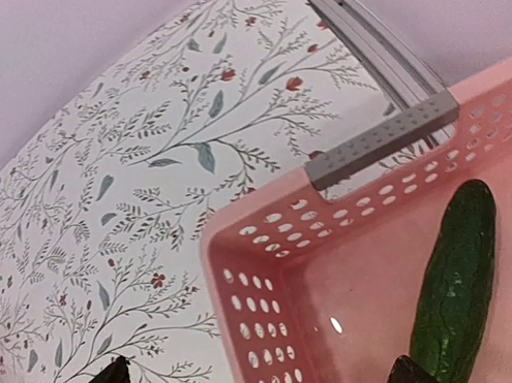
Should a hand pushing the dark green cucumber located at column 454, row 285 toward the gripper rest on its left side, camera's view?
no
If the dark green cucumber located at column 454, row 285 is the target, is a leftward correction in the camera view the wrong move?
yes
